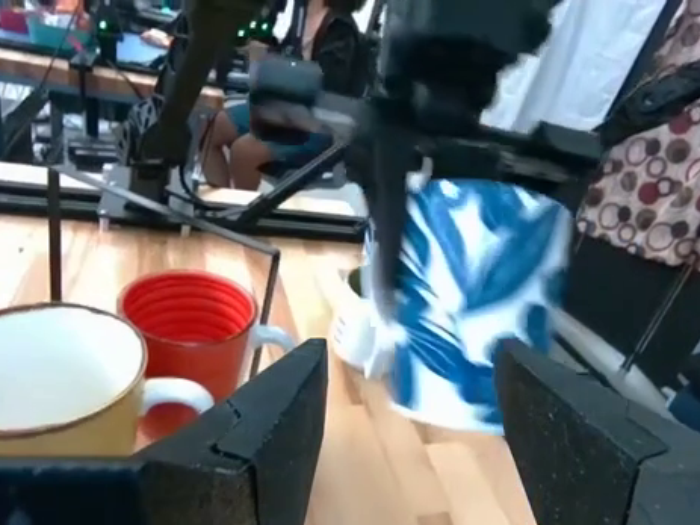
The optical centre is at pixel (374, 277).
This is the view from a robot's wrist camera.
so where's the blue mug relative to the camera? x, y, z please, in m, axes x right, y down, z forward.

0.051, -0.019, 0.215

